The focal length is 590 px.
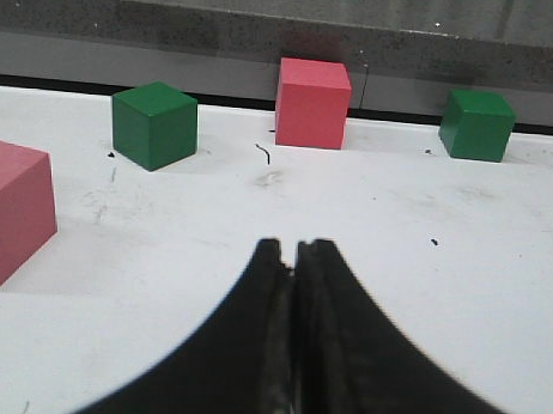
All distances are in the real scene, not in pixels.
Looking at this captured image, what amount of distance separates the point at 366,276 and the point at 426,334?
5.5 cm

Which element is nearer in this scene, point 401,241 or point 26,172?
point 26,172

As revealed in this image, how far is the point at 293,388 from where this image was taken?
0.10 m

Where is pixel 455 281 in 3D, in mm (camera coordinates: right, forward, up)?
(118, 388, -49)

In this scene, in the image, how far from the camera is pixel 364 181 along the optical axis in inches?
18.96

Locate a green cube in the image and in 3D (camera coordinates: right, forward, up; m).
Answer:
(155, 125), at (-0.091, 0.441, 0.062)

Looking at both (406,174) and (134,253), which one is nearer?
(134,253)

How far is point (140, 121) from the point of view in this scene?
1.452ft

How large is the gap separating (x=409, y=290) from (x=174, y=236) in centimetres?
15.8

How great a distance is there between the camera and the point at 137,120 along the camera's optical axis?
0.44 m

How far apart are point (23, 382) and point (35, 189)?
0.364 ft

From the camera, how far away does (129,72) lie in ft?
1.83

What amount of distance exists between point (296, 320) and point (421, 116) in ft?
1.66

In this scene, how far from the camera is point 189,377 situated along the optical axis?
72mm

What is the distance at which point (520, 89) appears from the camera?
1.849 feet

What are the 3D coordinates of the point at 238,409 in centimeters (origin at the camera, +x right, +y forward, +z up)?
(-0.4, 6.4, -2.1)

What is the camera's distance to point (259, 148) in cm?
50.8

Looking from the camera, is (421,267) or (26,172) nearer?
(26,172)
